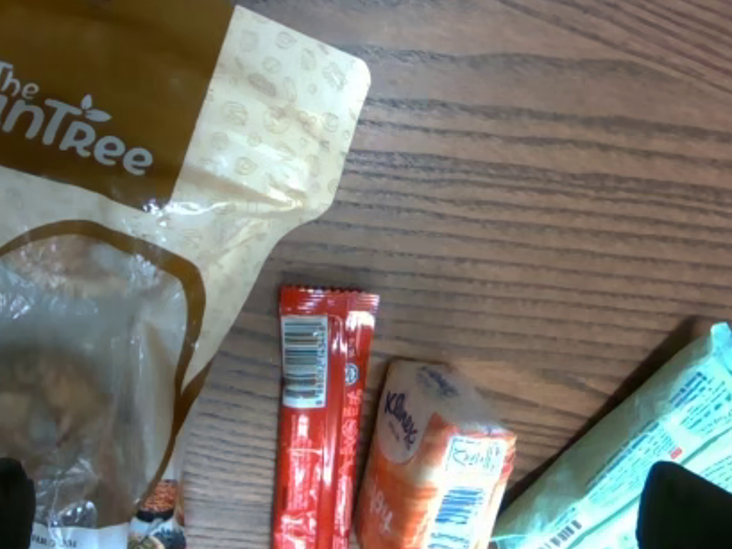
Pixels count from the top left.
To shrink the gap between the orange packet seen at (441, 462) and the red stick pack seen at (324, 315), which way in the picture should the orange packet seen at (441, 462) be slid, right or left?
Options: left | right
left
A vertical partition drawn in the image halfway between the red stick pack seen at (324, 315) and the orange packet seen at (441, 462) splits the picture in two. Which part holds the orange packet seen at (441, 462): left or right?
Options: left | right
right
